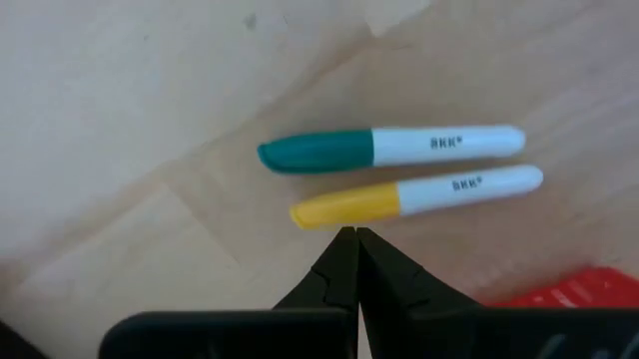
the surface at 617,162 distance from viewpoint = 5 inches
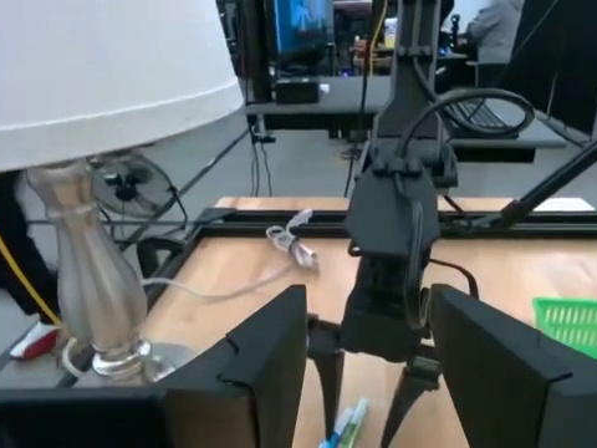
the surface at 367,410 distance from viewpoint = 15 inches
